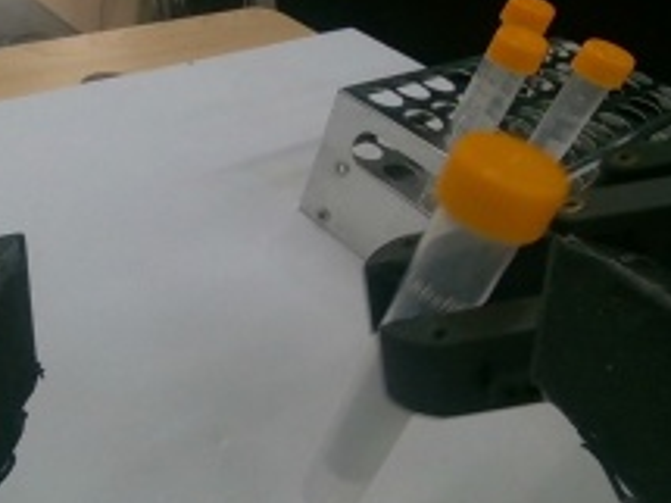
Out of the surface at (135, 501) and the surface at (142, 345), closest to the camera is the surface at (135, 501).
Taking depth into account, the tube at (426, 304) and the surface at (479, 482) are 154 mm apart.
The tube at (426, 304) sits 142 mm from the camera.
